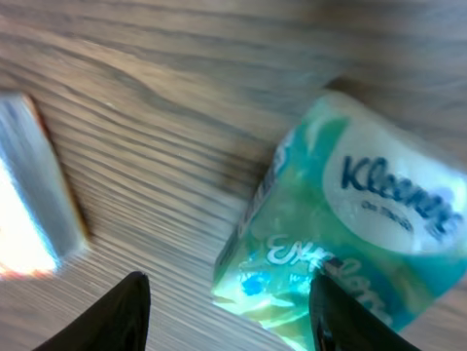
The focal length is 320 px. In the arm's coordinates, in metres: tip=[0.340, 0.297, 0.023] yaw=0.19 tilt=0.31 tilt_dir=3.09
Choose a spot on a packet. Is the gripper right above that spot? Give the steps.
Packet: at (370, 214)
Going straight down, the gripper lands at: (237, 286)
Offset right in the picture ≈ 0.034 m
Offset up in the picture ≈ 0.030 m
Picture right, in the arm's axes = (cos(yaw), sin(yaw)) = (cos(0.19), sin(0.19)) = (0.982, 0.189)
Picture up, in the arm's axes = (-sin(yaw), cos(yaw)) = (-0.189, 0.982)
Move = offset right × picture right + offset up × picture up = 0.034 × (0.982, 0.189) + 0.030 × (-0.189, 0.982) = (0.028, 0.036) m
Target = tip + move = (0.340, 0.297) + (0.028, 0.036) = (0.368, 0.333) m
Distance to move = √(0.028² + 0.036²) = 0.046 m
Lined up (within 0.02 m)? 0.046 ≥ 0.02, so no
